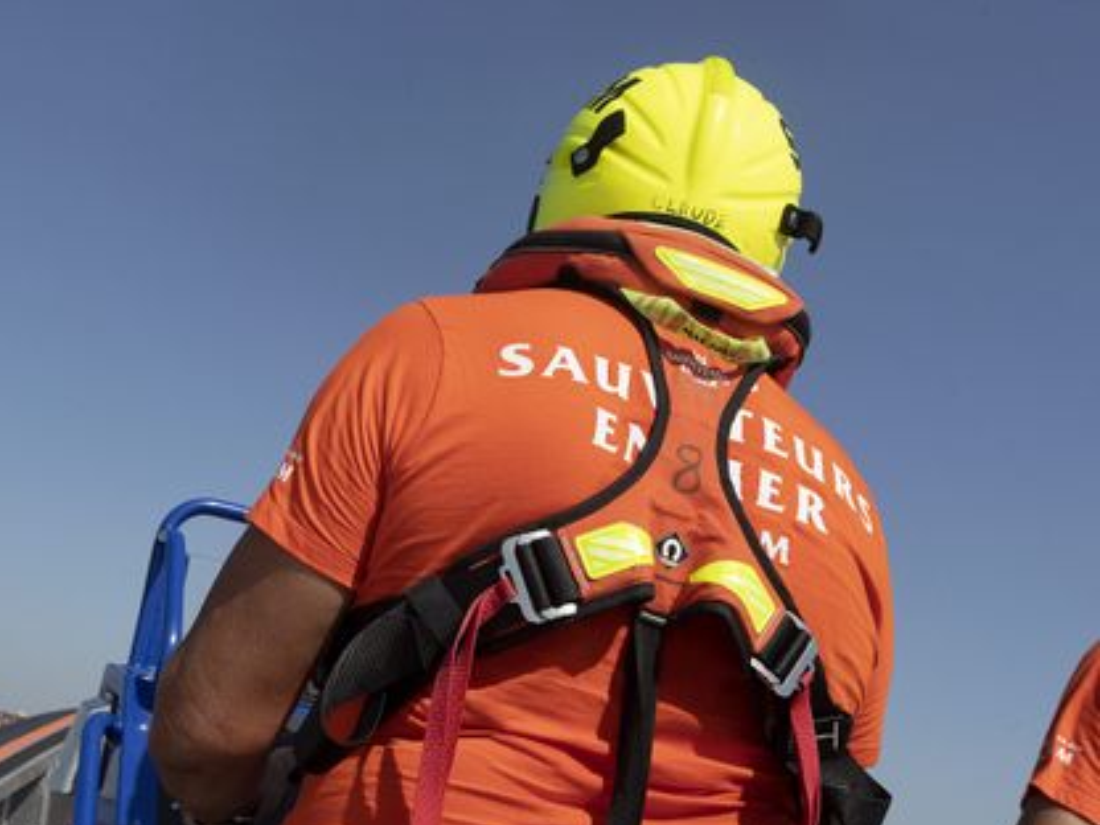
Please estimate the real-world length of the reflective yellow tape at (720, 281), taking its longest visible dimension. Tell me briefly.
Roughly 0.12 m at its longest.
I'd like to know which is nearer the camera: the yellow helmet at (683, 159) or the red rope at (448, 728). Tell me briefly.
The red rope, I think.
